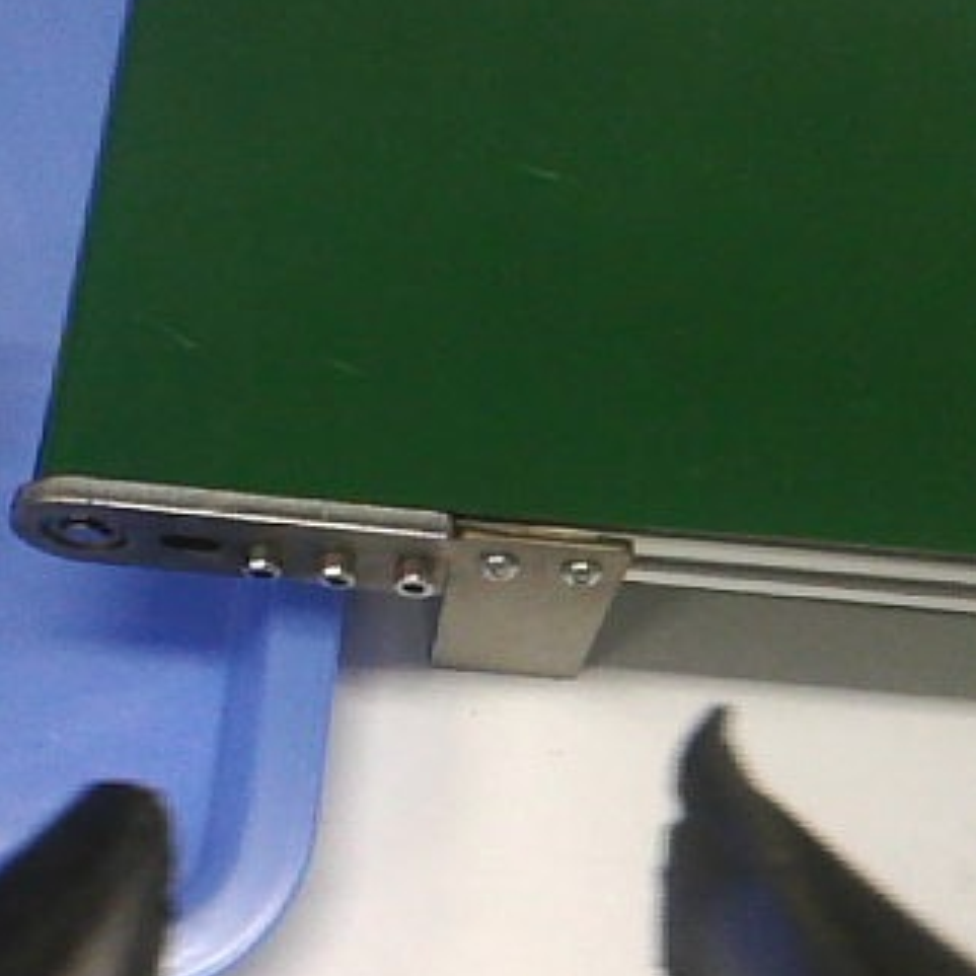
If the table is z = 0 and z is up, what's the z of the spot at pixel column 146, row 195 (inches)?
~2.7 inches

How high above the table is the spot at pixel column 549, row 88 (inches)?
~2.7 inches

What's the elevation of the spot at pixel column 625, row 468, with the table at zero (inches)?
~2.7 inches

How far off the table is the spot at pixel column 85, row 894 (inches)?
~8.4 inches

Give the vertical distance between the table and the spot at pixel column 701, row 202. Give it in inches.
~2.7 inches

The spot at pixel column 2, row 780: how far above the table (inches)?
~0.0 inches

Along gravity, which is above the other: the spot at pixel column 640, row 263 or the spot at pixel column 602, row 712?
The spot at pixel column 640, row 263

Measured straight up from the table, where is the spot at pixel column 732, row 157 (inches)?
~2.7 inches

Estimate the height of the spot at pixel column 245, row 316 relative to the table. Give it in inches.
~2.7 inches

